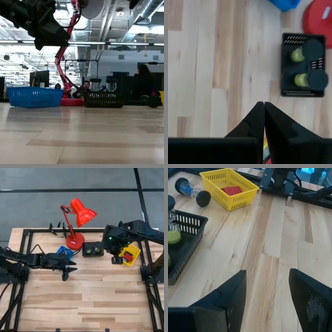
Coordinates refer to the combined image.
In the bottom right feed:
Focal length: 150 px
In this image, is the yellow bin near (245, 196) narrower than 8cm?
Nope.

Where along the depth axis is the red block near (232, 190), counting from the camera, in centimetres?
46.8cm.

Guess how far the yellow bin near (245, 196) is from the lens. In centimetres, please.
43.8cm.

